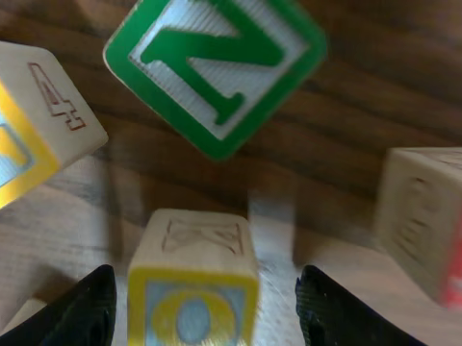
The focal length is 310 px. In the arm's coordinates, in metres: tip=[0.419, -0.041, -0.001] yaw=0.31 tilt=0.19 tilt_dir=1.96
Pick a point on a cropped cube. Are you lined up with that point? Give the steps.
Cropped cube: at (442, 222)
Going straight down, the gripper lands at: (200, 283)
Offset right in the picture: about 0.053 m
Offset up in the picture: about 0.030 m
Picture right, in the arm's axes = (cos(yaw), sin(yaw)) = (cos(0.31), sin(0.31)) = (0.952, 0.305)
Picture up, in the arm's axes = (-sin(yaw), cos(yaw)) = (-0.305, 0.952)
Move = offset right * picture right + offset up * picture up = 0.053 * (0.952, 0.305) + 0.030 * (-0.305, 0.952) = (0.041, 0.045) m
Goal = tip + move = (0.419, -0.041) + (0.041, 0.045) = (0.460, 0.004) m
Length of the move = sqrt(0.041^2 + 0.045^2) = 0.061 m
Lined up (within 0.02 m)? 0.061 >= 0.02, so no
